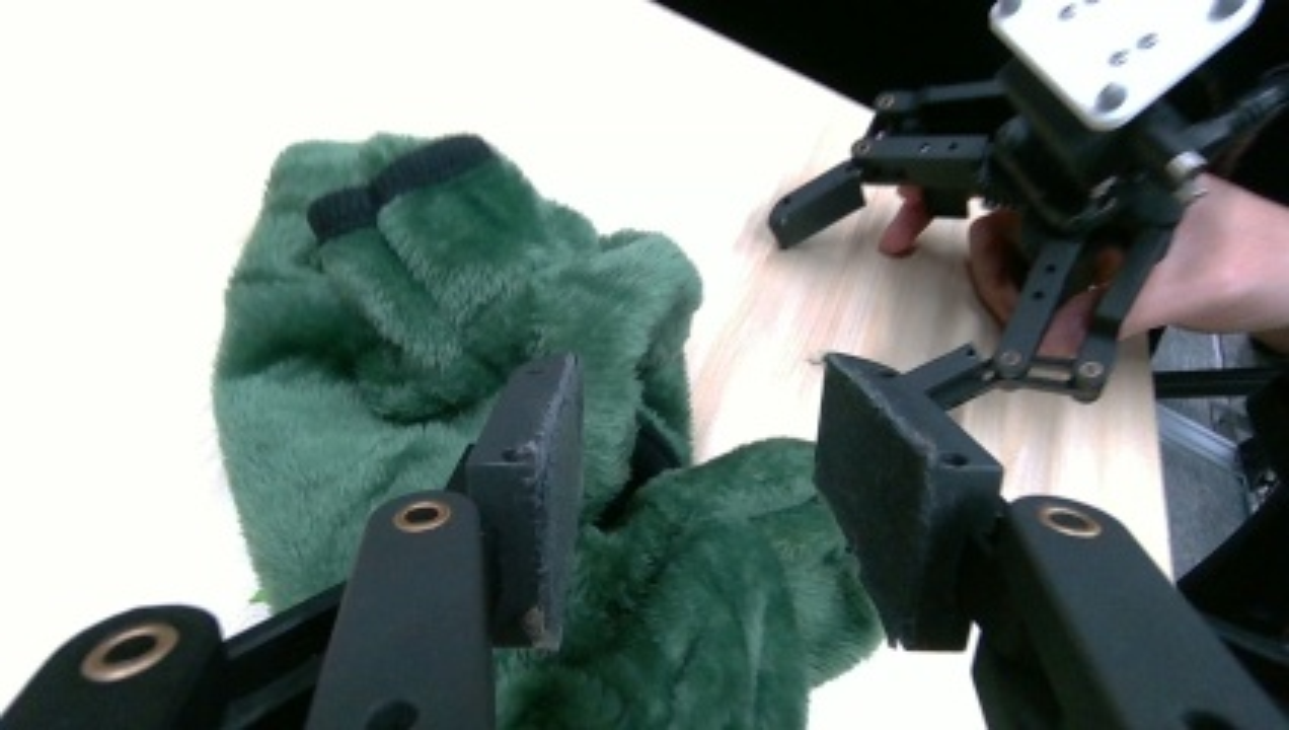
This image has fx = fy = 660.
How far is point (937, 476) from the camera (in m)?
0.073
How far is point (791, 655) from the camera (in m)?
0.151
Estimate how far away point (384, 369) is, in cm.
16.1
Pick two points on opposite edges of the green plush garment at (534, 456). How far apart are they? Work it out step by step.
Physical size ~ 18.7 cm
Opposite edges: (230, 296), (875, 636)
Apparent size = sqrt((875 - 230)**2 + (636 - 296)**2) = 729 px
